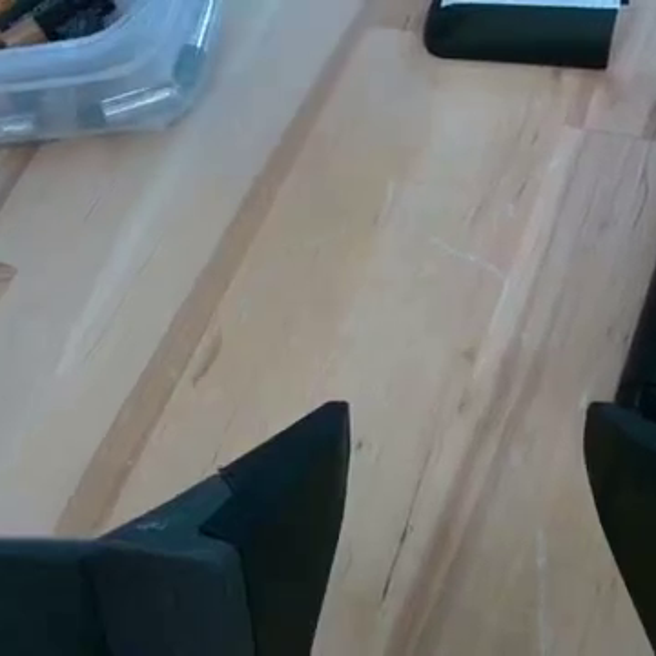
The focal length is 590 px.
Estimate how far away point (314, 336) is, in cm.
18.8
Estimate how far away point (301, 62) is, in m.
0.237
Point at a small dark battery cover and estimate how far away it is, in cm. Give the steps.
Pixel: (553, 33)
Edges: (425, 34), (613, 34)
Size in the image = 613 - 425 = 188 px
Physical size ≈ 6.8 cm
Depth = focal length · physical size / size in the image = 590 · 6.8 / 188 = 21.3 cm
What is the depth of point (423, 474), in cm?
16.4
